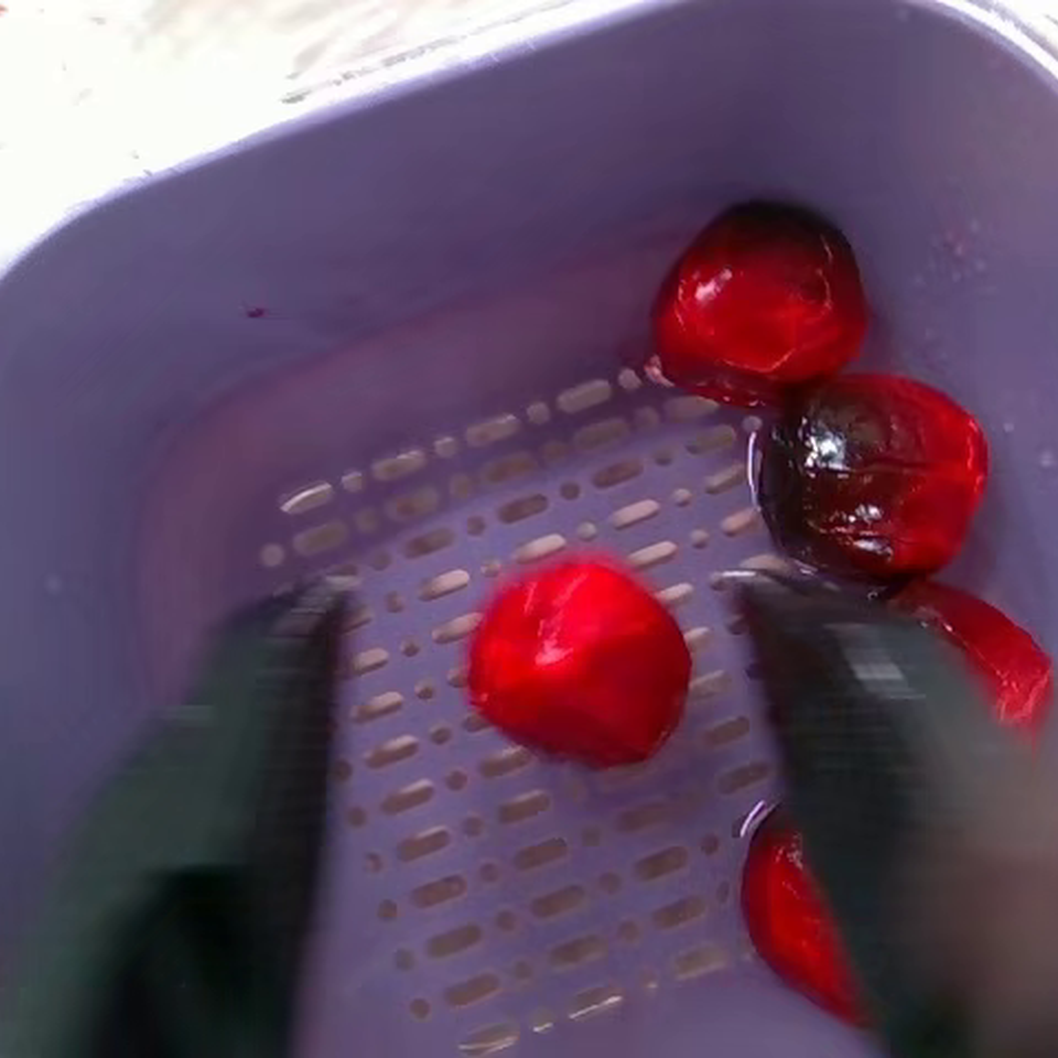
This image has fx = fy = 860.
**I need the width of the loose cherry @ (580, 657). (Unit: inches) Just the number.**
1.2

**Find the depth of the loose cherry @ (580, 657). (Unit: inches) Just the number.**
4.4

**How far away from the viewer does the purple colander @ (91, 441) sit in inches? Just the number.**
4.9

